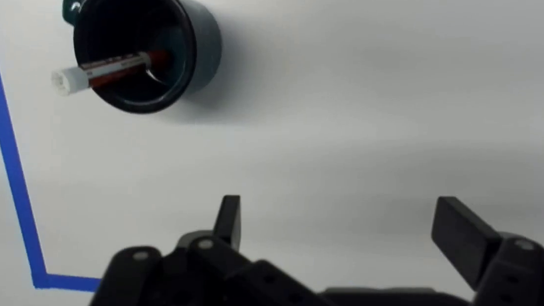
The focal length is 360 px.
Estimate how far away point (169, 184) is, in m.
0.424
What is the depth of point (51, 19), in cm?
38.3
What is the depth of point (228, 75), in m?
0.372
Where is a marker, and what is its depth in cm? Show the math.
Location: (85, 76)
Edge pixels: (108, 58), (114, 81)
Size in pixels = √((114 − 108)² + (81 − 58)²) = 24 px
Actual size ≈ 1.8 cm
Depth = focal length × actual size / size in pixels = 360 × 1.8 / 24 = 27.0 cm
